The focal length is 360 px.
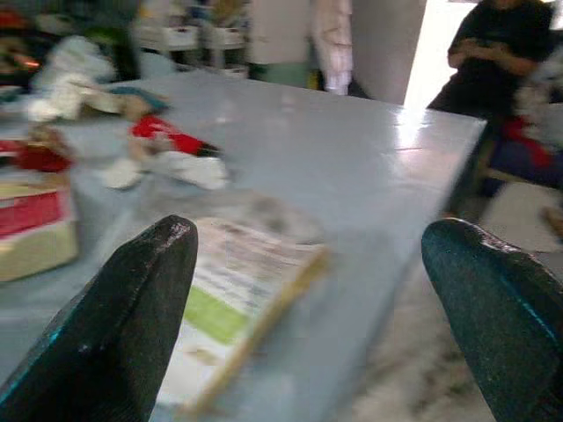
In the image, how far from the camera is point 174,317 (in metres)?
0.085

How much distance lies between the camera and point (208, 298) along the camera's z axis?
21.4 centimetres

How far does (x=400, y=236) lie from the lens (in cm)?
32.2

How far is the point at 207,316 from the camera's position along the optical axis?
0.204 meters

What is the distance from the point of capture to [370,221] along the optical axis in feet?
1.115

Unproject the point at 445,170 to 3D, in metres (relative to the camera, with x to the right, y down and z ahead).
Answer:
(0.217, -0.049, 0.469)

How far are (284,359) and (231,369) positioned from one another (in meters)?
0.032

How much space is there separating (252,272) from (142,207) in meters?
0.117

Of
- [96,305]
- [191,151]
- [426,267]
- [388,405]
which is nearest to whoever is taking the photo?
[96,305]

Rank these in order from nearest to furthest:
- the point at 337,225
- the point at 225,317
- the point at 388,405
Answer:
the point at 225,317
the point at 337,225
the point at 388,405

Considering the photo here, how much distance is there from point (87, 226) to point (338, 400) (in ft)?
0.807

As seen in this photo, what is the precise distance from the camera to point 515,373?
0.067 metres

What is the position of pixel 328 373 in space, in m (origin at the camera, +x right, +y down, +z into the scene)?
(0.026, 0.092, 0.197)

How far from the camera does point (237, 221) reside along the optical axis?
31.4cm

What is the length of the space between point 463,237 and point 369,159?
413mm

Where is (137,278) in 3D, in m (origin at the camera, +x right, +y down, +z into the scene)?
(-0.026, 0.013, 0.066)

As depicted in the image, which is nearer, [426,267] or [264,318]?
[426,267]

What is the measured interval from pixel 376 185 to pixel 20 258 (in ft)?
1.122

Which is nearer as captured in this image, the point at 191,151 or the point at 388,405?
the point at 191,151

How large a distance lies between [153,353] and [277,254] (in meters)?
0.198

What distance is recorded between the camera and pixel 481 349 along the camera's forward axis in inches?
3.03

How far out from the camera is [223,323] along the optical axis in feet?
0.658

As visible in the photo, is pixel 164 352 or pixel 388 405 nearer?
pixel 164 352
